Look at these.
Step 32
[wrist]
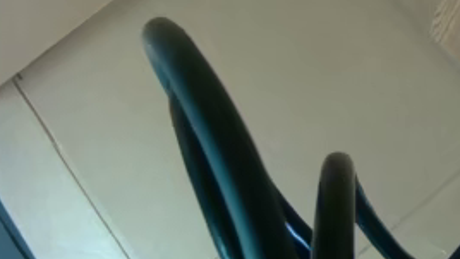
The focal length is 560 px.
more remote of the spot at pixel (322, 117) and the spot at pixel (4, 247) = The spot at pixel (4, 247).
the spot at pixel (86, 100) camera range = 112.7 centimeters.
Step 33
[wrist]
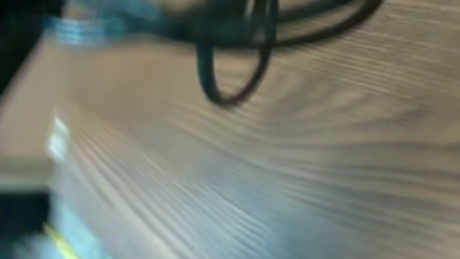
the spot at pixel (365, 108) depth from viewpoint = 35.8 centimeters.
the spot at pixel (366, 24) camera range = 36.1 centimeters.
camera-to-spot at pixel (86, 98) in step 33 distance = 79.3 centimeters.
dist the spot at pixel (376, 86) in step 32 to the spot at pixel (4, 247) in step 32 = 336.0 centimeters.
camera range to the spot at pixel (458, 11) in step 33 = 29.9 centimeters.
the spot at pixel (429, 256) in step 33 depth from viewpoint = 31.0 centimeters.
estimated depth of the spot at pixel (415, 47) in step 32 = 96.7 centimeters.
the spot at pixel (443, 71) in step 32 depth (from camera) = 95.1 centimeters.
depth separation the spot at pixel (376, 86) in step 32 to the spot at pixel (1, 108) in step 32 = 20.4 centimeters.
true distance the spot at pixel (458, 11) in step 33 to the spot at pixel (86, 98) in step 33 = 58.8 centimeters.
